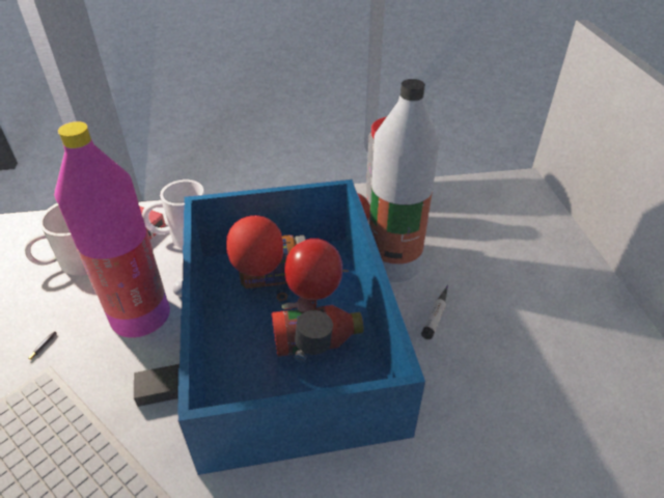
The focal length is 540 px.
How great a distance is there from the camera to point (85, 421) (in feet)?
2.16

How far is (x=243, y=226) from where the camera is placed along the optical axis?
72.8 centimetres

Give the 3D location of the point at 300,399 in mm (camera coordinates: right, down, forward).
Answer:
(-33, 157, 565)

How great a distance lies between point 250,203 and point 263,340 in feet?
0.70

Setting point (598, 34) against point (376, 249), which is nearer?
point (376, 249)

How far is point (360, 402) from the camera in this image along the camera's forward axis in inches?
23.04

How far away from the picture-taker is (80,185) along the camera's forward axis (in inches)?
24.07

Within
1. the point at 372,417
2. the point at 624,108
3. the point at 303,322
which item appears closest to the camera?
the point at 372,417

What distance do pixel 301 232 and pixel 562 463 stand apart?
1.638 ft

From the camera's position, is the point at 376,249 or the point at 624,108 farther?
the point at 624,108

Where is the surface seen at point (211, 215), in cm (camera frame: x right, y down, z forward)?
(-18.7, -5.2, 84.2)

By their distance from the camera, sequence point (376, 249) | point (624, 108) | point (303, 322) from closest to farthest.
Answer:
point (303, 322), point (376, 249), point (624, 108)

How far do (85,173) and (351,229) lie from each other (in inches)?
15.82

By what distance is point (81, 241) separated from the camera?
656 millimetres

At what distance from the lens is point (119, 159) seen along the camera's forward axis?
218.3 cm

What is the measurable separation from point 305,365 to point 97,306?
1.104 ft

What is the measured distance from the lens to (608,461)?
0.64 meters

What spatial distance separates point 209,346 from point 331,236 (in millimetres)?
280

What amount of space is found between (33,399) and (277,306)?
1.108ft

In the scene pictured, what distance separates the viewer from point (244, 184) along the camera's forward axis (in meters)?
2.64

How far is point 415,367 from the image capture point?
59.4 centimetres

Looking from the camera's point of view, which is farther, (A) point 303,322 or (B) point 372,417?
(A) point 303,322

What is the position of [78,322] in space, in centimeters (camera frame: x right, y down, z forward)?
(-37.2, 10.7, 79.6)
